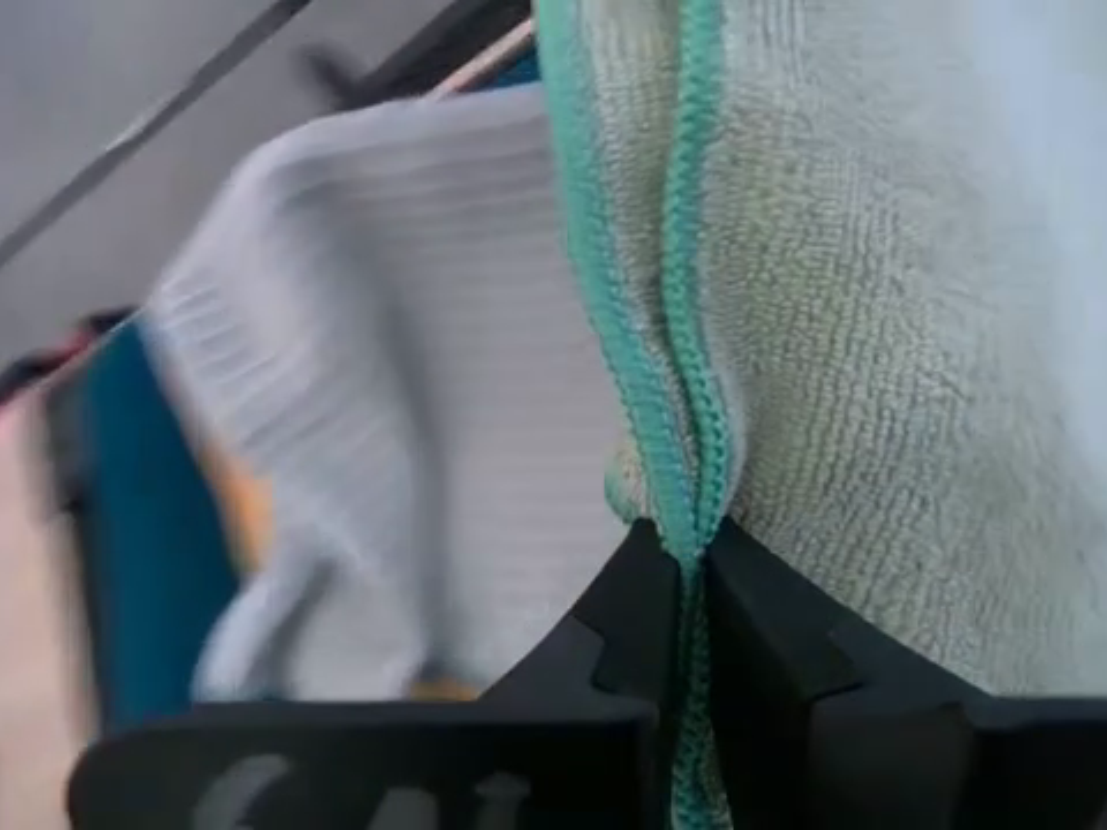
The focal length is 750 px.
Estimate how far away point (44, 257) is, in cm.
184.9
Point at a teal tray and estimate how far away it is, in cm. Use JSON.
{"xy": [146, 542], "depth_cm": 24.0}
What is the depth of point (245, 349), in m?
0.197
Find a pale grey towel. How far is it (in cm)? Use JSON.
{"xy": [386, 395], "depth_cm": 21.7}
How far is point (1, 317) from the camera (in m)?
1.881
